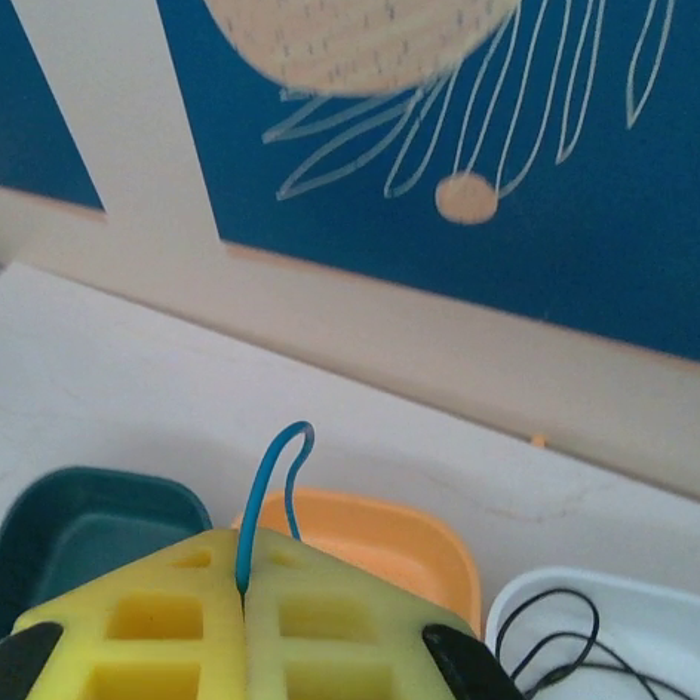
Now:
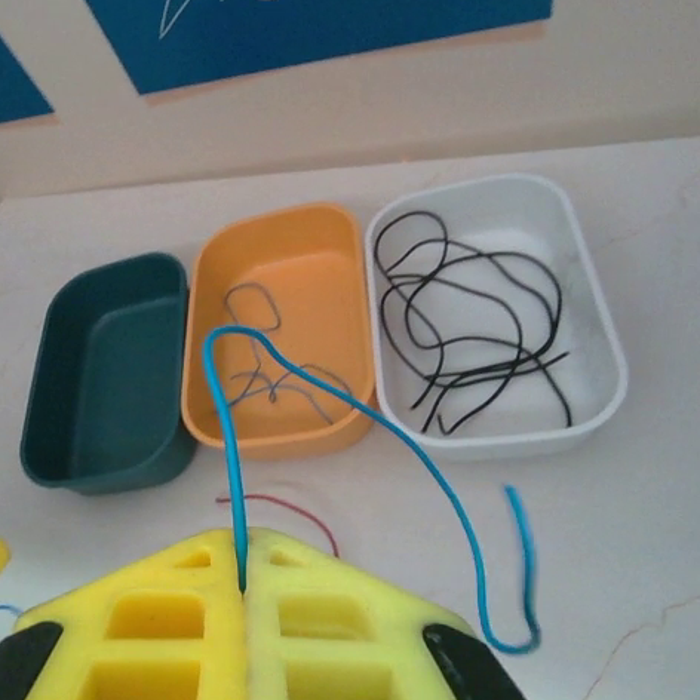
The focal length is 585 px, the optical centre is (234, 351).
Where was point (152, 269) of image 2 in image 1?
[167, 494]
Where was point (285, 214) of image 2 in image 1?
[373, 506]
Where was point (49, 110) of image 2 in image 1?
[100, 207]
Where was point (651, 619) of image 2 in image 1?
out of view
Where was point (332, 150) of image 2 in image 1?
[447, 391]
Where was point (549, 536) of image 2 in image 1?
out of view
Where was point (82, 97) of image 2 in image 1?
[145, 212]
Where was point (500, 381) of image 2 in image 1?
out of view
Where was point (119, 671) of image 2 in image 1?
on the gripper
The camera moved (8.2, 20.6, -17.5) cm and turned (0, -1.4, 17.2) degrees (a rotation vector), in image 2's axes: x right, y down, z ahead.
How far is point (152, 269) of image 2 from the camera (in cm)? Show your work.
In image 1: (167, 494)
Lens distortion: small
Without the rotation = (167, 494) rotated by (0, 1.4, -17.2) degrees = (226, 505)
Shift in y = 505 − 269 = 236 px
Pixels from centre = 505 − 351 = 154 px
Depth = (focal length × move down − pixels from centre × move ahead) / shift = (585 × 20.6 − 154 × (-17.5)) / 236 = (12051 − (-2695)) / 236 = 14746 / 236 = 62.5 cm
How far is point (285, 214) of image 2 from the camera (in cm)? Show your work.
In image 1: (373, 506)
Lens distortion: small
Without the rotation = (373, 506) rotated by (0, 1.4, -17.2) degrees = (428, 457)
Shift in y = 457 − 214 = 243 px
Pixels from centre = 457 − 351 = 106 px
Depth = (focal length × move down − pixels from centre × move ahead) / shift = (585 × 20.6 − 106 × (-17.5)) / 243 = (12051 − (-1855)) / 243 = 13906 / 243 = 57.2 cm
